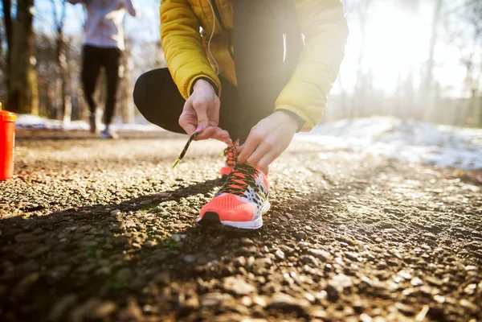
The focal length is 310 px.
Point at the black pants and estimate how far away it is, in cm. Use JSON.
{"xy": [92, 74], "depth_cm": 345.5}
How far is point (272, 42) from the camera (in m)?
1.516
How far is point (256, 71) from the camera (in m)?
1.530
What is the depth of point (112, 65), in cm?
354.4
